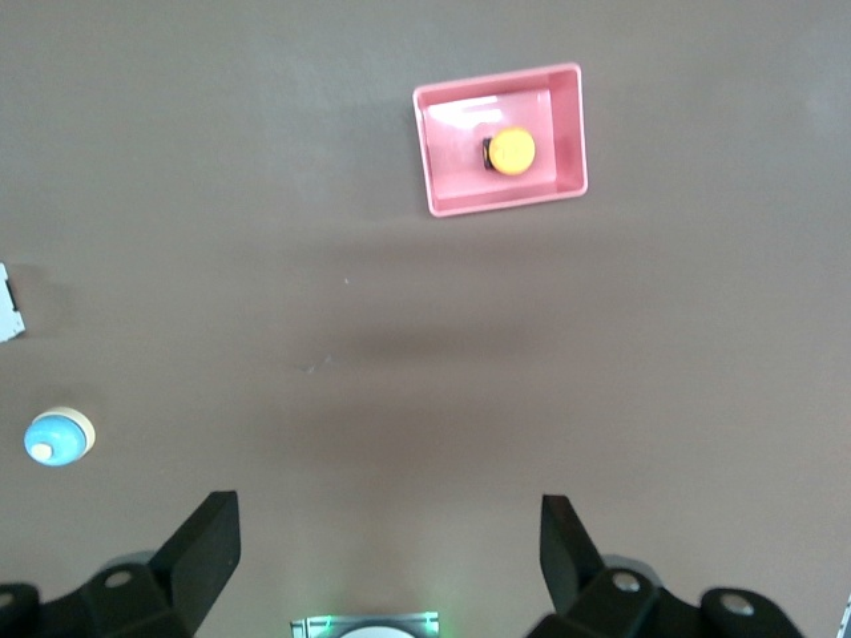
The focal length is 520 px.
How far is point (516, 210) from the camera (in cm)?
53.5
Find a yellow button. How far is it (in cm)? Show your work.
Location: (509, 152)
Endpoints: (488, 150), (535, 150)
Apparent span = 535 - 488 = 47 px
Real span ≈ 4.0 cm
Depth = focal length × real span / apparent span = 520 × 4.0 / 47 = 44.3 cm
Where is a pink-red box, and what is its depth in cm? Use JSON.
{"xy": [573, 132], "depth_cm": 46.2}
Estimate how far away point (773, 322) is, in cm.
58.3
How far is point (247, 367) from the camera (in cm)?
57.4
